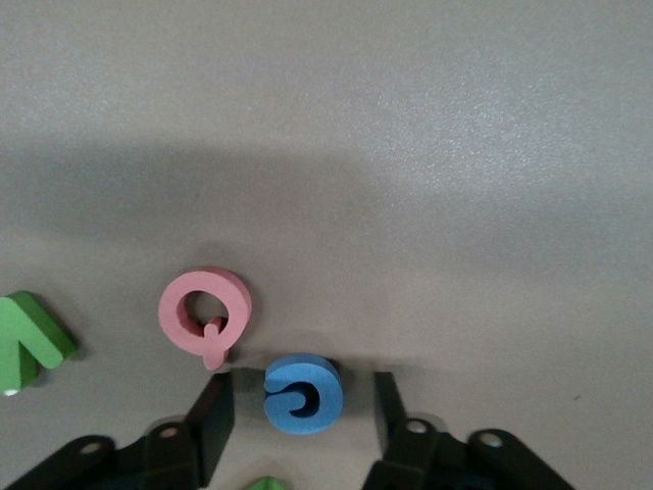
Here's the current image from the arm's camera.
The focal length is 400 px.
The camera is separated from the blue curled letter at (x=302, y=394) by 6.0 inches.
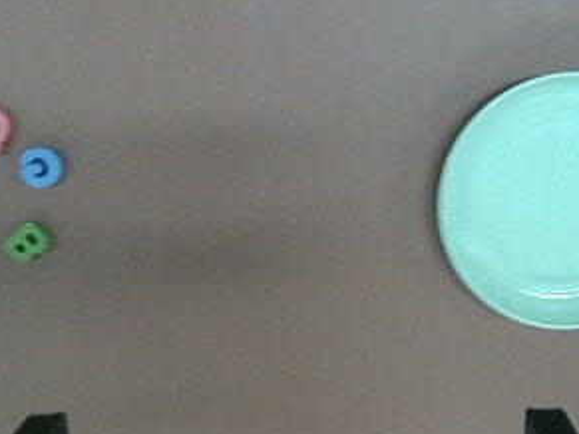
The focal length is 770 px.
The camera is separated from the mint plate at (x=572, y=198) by 23.0 inches.
